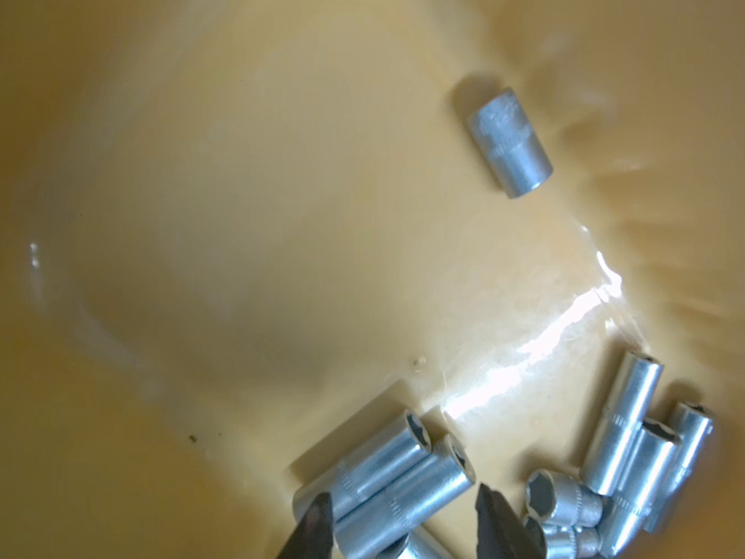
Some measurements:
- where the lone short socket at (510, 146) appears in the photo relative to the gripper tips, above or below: Above.
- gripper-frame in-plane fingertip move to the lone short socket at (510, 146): Right by 3 cm, then up by 8 cm.
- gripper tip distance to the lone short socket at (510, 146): 9 cm.
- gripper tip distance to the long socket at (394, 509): 3 cm.
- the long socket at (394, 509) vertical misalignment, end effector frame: Down by 2 cm.
